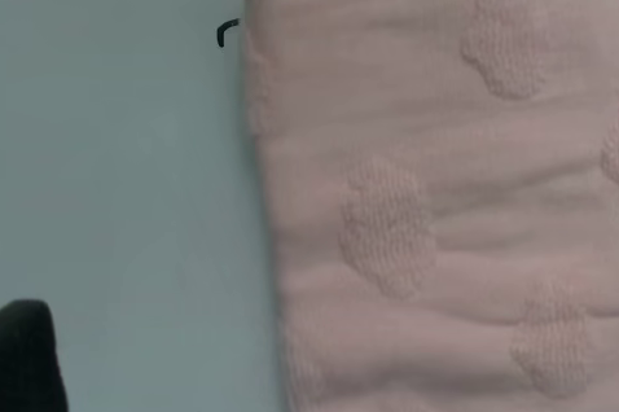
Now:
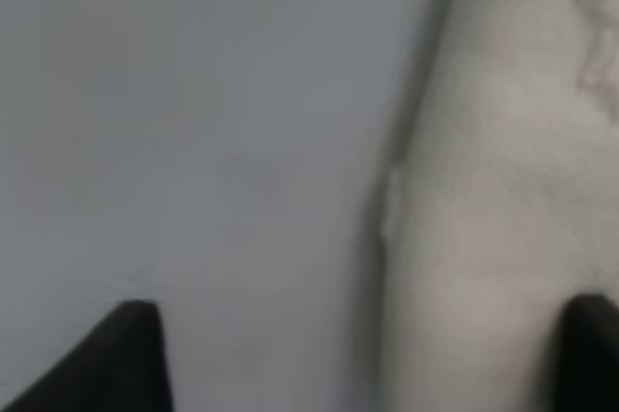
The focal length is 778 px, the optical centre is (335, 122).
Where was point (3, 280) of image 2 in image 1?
out of view
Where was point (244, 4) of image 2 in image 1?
out of view
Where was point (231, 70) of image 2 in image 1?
out of view
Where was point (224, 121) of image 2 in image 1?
out of view
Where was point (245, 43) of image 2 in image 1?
out of view
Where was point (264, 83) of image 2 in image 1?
out of view
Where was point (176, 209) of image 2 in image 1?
out of view
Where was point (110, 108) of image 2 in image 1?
out of view
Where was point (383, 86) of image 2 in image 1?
out of view
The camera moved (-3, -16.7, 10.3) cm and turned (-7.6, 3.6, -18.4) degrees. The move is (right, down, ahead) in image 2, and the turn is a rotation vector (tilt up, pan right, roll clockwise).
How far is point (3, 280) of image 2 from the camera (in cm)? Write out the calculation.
Match in image 1: out of view, so can't triangulate
Estimated depth ~ 11.3 cm
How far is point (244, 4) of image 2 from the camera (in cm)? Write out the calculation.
Match in image 1: out of view, so can't triangulate
Estimated depth ~ 10.4 cm
